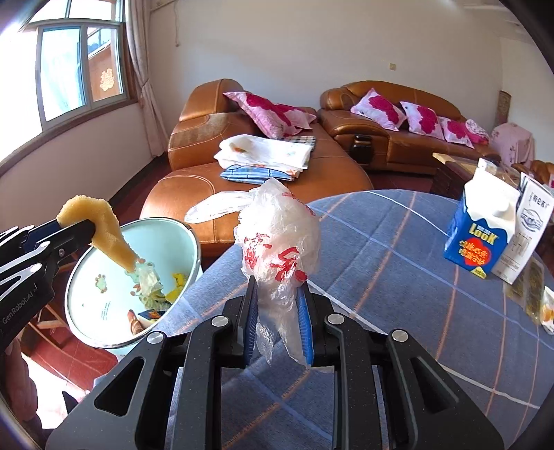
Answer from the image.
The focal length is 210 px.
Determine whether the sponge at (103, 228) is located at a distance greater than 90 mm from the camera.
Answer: yes
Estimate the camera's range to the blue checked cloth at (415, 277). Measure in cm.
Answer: About 18 cm from the camera.
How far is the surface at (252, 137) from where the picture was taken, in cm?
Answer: The depth is 105 cm.
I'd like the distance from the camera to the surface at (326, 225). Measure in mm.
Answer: Its depth is about 241 mm.
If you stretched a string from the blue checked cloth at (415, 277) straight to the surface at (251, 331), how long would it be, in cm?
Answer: Roughly 19 cm in a straight line.
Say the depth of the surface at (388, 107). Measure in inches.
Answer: Maybe 64 in.
